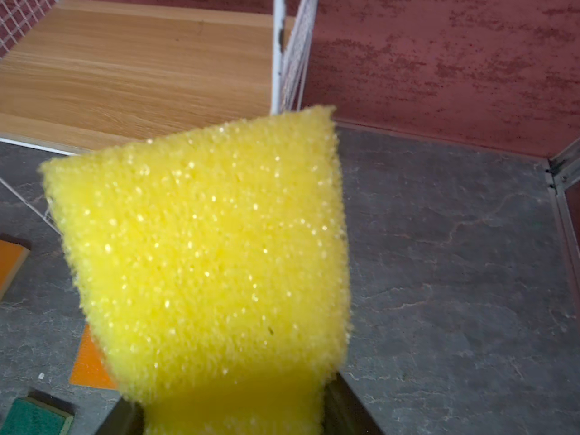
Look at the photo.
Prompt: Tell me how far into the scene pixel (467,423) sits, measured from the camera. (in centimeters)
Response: 39.6 cm

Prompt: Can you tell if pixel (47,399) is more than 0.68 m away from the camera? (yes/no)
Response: no

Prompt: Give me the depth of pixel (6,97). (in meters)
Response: 0.230 m

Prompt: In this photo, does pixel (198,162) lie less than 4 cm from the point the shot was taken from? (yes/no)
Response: no

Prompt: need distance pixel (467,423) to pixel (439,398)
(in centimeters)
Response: 3.3 cm

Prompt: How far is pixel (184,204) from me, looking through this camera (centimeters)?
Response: 5.9 cm

